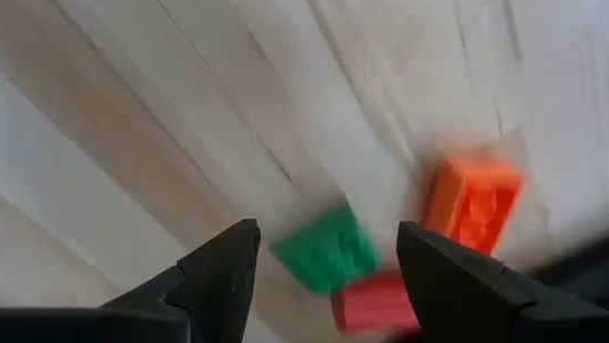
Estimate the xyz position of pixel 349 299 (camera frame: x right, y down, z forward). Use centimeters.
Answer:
(2.4, 6.7, 19.0)

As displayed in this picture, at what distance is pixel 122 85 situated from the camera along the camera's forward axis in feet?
0.47

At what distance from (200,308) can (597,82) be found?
0.20 meters

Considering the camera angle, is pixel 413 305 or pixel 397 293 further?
pixel 397 293

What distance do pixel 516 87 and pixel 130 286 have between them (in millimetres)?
217

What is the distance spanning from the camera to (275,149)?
6.54 inches

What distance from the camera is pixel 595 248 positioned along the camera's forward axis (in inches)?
8.99

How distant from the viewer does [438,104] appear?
0.17 metres

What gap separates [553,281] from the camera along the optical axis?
227 mm

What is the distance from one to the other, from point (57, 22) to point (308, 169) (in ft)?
0.38

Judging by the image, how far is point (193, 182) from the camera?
0.17 metres

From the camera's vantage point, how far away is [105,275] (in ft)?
0.61

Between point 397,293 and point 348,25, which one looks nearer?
point 348,25

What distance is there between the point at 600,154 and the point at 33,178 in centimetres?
28.1

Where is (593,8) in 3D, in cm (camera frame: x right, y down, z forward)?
(12.3, -6.9, 15.7)

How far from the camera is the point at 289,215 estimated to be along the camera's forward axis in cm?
18.5

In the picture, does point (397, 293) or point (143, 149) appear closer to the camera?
point (143, 149)
